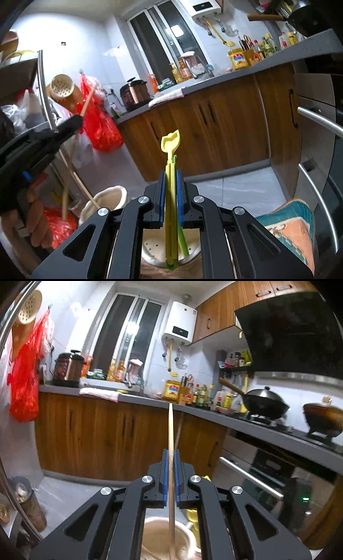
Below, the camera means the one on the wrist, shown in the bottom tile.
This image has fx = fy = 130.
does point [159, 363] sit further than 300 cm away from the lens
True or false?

False

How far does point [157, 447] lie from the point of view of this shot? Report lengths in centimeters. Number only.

103.6

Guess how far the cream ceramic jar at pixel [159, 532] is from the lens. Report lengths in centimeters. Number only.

13.6

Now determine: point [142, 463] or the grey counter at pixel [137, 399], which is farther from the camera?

point [142, 463]

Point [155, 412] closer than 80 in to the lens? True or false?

True

